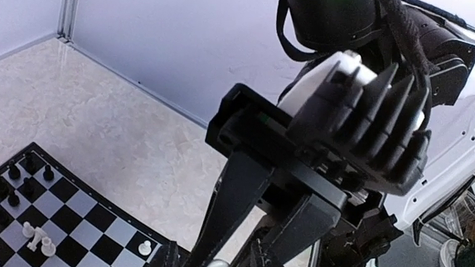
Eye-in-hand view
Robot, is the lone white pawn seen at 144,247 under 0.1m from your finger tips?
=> No
